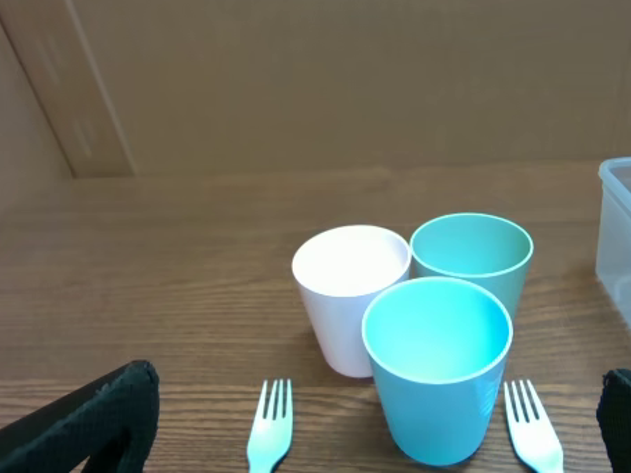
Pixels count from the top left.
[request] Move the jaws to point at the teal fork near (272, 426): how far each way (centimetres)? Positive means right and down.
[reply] [-6.7, 15.9]
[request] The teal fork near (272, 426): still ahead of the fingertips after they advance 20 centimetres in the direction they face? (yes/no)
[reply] no
